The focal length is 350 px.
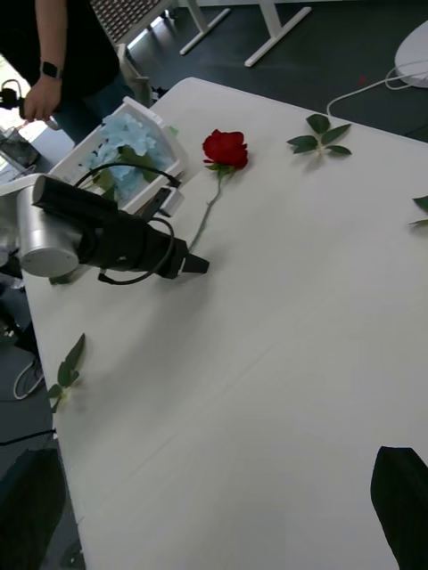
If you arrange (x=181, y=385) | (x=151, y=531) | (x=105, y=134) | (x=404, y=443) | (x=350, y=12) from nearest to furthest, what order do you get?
1. (x=404, y=443)
2. (x=151, y=531)
3. (x=181, y=385)
4. (x=105, y=134)
5. (x=350, y=12)

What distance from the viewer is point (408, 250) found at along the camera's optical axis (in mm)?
438

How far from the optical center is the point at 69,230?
42.0 cm

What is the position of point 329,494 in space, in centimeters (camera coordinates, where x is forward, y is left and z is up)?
(34.9, -12.0, -21.0)

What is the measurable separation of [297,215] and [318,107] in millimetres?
1646

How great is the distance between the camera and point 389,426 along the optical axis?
13.92 inches

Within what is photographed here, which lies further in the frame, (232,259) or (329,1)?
(329,1)

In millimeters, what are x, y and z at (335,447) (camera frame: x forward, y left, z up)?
(367, -133, -170)

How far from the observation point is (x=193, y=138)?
0.85 m

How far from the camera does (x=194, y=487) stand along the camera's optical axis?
16.43 inches

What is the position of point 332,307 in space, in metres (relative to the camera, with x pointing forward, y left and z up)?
(0.450, -0.157, -0.028)

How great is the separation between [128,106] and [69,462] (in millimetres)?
768

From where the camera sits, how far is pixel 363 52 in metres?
1.93

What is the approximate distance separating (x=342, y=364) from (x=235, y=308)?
0.574 feet

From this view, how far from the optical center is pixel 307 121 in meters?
0.67

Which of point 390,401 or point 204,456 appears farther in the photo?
point 204,456

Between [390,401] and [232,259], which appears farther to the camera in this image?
[232,259]

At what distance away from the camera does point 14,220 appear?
458 mm

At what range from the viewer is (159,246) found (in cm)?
52.5

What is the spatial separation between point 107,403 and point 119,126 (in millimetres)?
576

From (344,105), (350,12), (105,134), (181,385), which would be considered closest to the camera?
(181,385)

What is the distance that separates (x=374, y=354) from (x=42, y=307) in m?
0.69

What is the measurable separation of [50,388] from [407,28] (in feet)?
7.79
